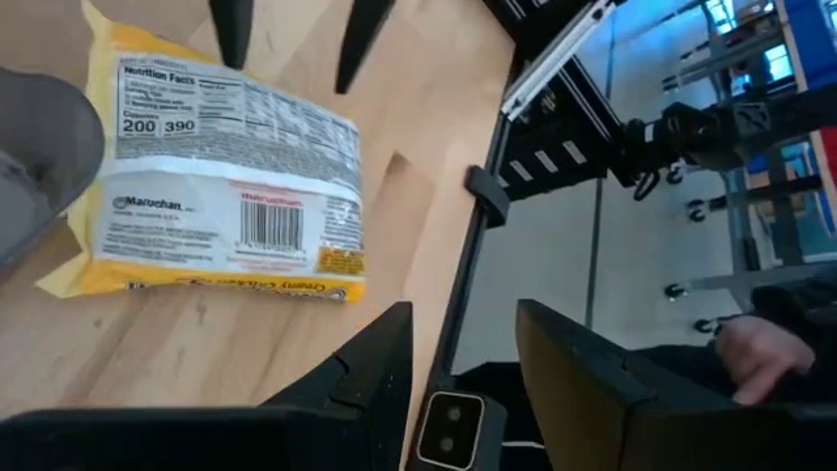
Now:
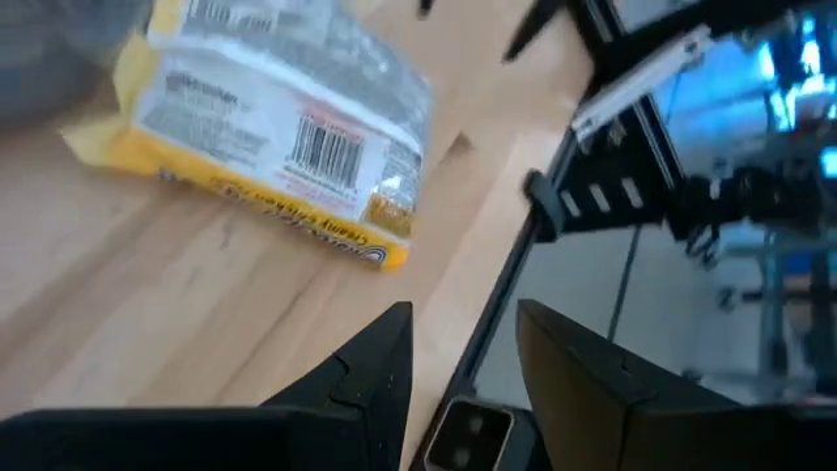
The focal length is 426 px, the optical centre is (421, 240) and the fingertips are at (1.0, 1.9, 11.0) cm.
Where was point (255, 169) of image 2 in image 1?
[212, 261]
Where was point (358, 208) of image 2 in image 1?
[310, 264]
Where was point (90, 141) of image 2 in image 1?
[63, 281]
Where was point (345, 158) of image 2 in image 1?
[289, 226]
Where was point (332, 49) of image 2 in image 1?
[254, 128]
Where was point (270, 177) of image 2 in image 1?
[226, 264]
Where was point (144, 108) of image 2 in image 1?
[101, 238]
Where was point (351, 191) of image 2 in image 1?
[300, 253]
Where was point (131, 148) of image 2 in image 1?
[99, 275]
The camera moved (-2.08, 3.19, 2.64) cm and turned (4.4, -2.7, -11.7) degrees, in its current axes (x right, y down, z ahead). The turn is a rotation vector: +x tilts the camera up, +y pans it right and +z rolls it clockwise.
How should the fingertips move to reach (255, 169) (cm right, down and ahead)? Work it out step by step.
Same point in image 1: (212, 261)
Lens distortion: small
Corrected for the turn = (212, 261) rotated by (-4.4, 2.7, 11.7) degrees = (232, 253)
Disparity in y = 253 - 169 = 84 px
Pixels from centre = 253 - 240 = 13 px
Depth = (focal length × move down - pixels from centre × move ahead) / disparity = (426 × 3.19 - 13 × 2.64) / 84 = (1358.94 - 34.32) / 84 = 1324.62 / 84 = 15.8 cm
Right of the camera = (x - centre x) × depth / focal length = (255 - 421) × 15.8 / 426 = -6.2 cm
Down from the camera = (y - centre y) × depth / focal length = (169 - 240) × 15.8 / 426 = -2.6 cm
Offset = (right, down, depth) - fingertips = (-6.2, -2.6, 15.8) - (1.0, 1.9, 11.0) = (-7.2, -4.5, 4.8) cm
Is that point where the fingertips would close? no
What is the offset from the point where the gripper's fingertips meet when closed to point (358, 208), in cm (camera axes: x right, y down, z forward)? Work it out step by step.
Same point in image 1: (310, 264)
Lens distortion: small
Corrected for the turn = (310, 264) rotated by (-4.4, 2.7, 11.7) degrees = (325, 275)
Disparity in y = 275 - 208 = 67 px
Pixels from centre = 275 - 240 = 35 px
Depth = (focal length × move down - pixels from centre × move ahead) / disparity = (426 × 3.19 - 35 × 2.64) / 67 = (1358.94 - 92.4) / 67 = 1266.54 / 67 = 18.9 cm
Right of the camera = (x - centre x) × depth / focal length = (358 - 421) × 18.9 / 426 = -2.8 cm
Down from the camera = (y - centre y) × depth / focal length = (208 - 240) × 18.9 / 426 = -1.4 cm
Offset = (right, down, depth) - fingertips = (-2.8, -1.4, 18.9) - (1.0, 1.9, 11.0) = (-3.8, -3.3, 7.9) cm
Is that point where the fingertips would close? no
